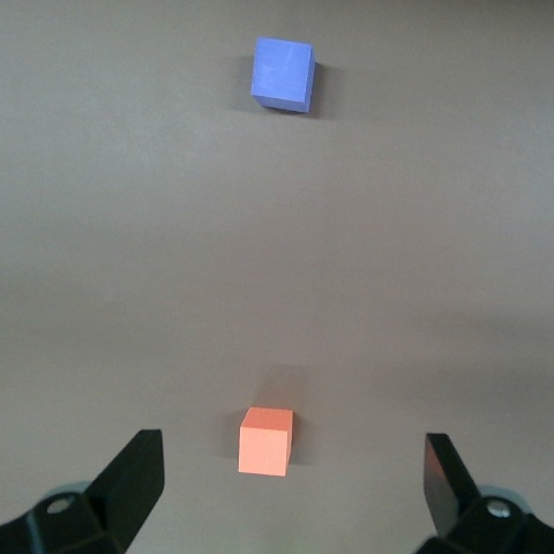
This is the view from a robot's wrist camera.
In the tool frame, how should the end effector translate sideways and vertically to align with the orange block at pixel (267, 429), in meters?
0.061 m to the left, 0.174 m down

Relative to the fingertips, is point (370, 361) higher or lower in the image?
Higher

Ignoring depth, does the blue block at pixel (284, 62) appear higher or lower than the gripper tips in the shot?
Higher

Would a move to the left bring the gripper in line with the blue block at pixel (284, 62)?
Yes

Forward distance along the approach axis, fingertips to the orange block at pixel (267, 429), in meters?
0.377 m

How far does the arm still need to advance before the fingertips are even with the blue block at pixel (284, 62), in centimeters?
34.7 cm

